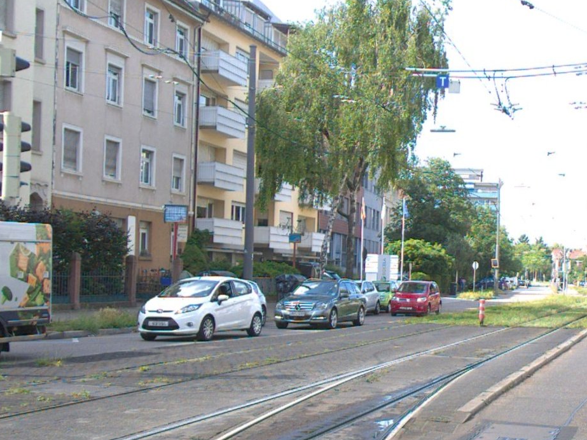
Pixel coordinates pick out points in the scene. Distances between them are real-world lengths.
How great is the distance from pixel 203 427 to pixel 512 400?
442cm

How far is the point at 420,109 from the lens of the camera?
145ft

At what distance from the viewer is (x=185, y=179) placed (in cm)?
5413

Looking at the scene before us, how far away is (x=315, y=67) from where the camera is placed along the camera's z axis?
4484 cm

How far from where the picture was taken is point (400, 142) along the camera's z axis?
4387 cm

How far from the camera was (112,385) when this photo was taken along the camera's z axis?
1375 centimetres

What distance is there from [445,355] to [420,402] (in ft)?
22.7

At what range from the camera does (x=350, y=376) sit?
601 inches

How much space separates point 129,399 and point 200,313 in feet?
38.1

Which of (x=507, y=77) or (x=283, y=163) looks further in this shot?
(x=283, y=163)

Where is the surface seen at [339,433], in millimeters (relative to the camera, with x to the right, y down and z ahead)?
(435, 1942, 9742)

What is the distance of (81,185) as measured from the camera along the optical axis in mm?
44814

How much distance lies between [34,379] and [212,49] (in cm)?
4568

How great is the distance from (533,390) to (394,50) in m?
29.1

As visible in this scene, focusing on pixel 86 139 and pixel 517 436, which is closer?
pixel 517 436

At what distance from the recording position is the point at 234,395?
12.6 m

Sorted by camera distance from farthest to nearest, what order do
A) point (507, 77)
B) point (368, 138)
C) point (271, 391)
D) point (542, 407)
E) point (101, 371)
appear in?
point (368, 138)
point (507, 77)
point (101, 371)
point (271, 391)
point (542, 407)

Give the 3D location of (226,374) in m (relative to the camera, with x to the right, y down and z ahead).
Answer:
(-0.98, 2.17, 15.26)

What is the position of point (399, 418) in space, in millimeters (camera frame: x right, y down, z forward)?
(1126, 2024, 10904)

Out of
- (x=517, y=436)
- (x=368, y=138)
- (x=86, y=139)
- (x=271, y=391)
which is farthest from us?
(x=86, y=139)

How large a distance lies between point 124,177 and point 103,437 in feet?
129

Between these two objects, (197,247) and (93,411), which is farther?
(197,247)

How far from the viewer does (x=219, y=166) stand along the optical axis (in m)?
55.6
